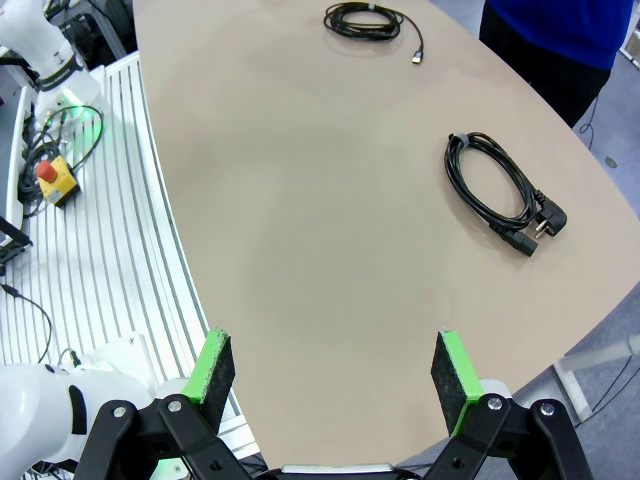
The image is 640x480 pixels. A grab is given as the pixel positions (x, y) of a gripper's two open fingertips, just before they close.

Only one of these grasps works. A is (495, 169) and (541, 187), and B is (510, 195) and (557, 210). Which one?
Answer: B

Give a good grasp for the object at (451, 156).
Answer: [[503, 184], [526, 171]]

